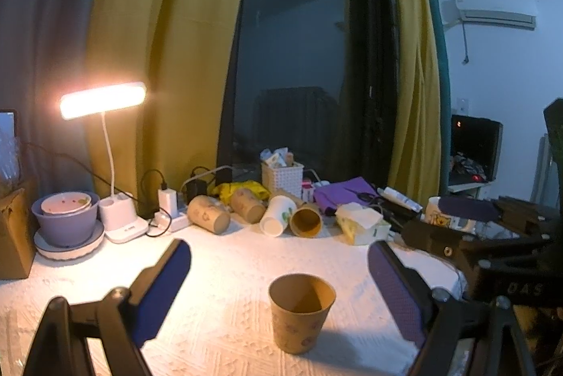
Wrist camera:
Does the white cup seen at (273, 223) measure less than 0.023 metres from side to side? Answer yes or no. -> No
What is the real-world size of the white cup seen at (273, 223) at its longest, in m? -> 0.099
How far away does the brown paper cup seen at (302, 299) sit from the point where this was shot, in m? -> 0.279
